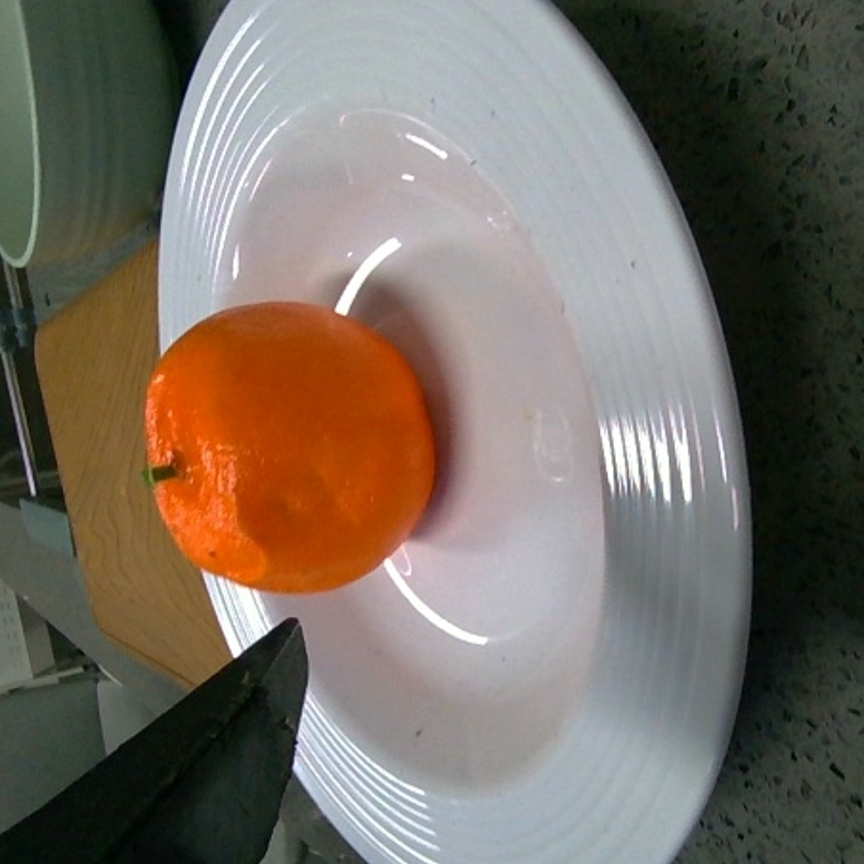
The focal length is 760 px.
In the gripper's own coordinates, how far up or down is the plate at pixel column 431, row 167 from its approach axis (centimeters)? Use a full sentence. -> The gripper's vertical error to the plate at pixel column 431, row 167, expressed in its own frame, is 4 cm up.
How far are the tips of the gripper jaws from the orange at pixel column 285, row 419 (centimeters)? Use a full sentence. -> From the end effector fingertips to the orange at pixel column 285, row 419 it is 9 cm.
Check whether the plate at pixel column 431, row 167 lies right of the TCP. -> No.
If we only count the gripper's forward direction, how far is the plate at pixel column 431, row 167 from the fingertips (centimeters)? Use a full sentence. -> The approach depth from the fingertips to the plate at pixel column 431, row 167 is about 10 cm.
